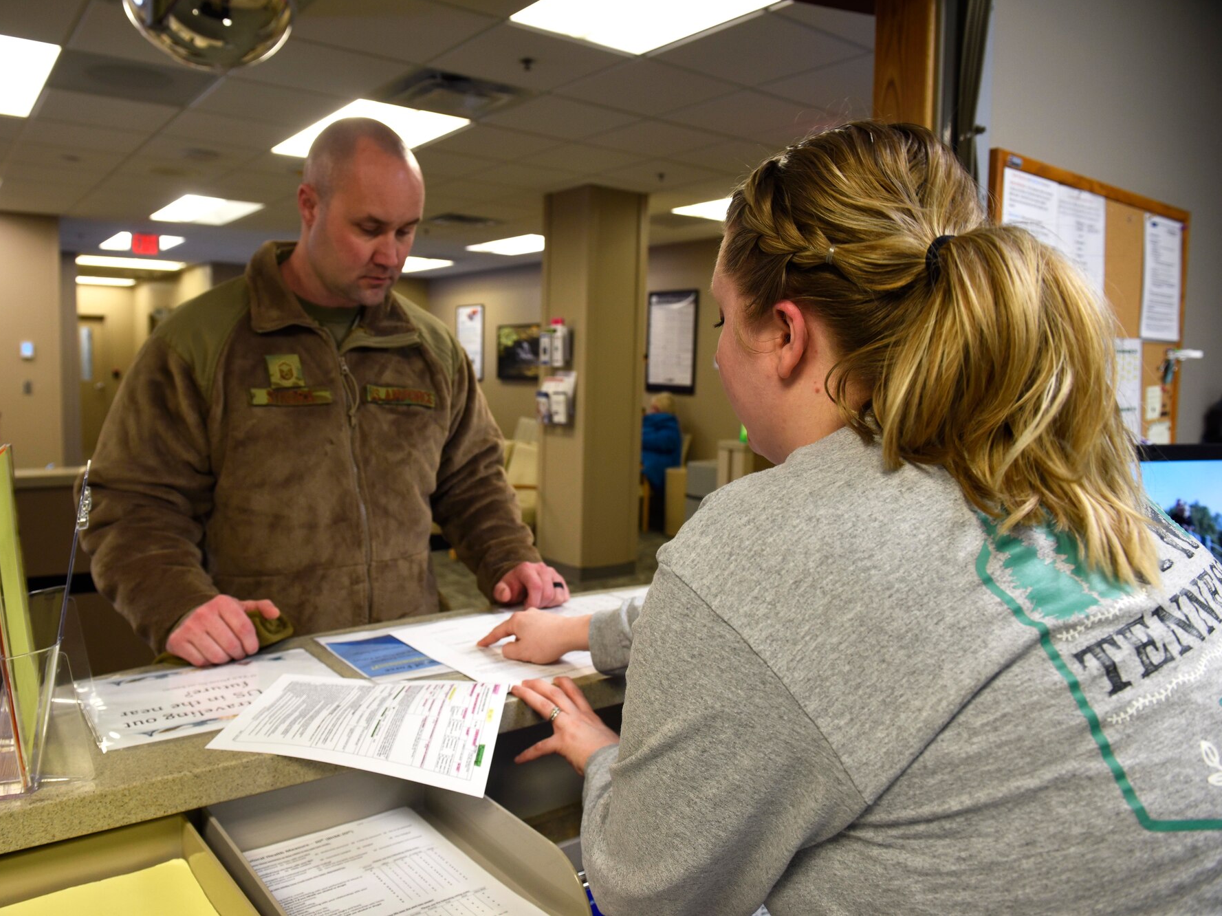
- What's the as-the-crow-flies distance from pixel (831, 291) to the bald man at (304, 437)? Round it.
- It's about 1.0 metres.
- What's the as-the-crow-flies distance from pixel (166, 395) to the paper form at (377, 727)? Round it.
- It's about 0.7 metres.
- What's the as-the-crow-flies distance from pixel (1170, 7) to pixel (1190, 490)? Round it.
- It's about 1.1 metres.
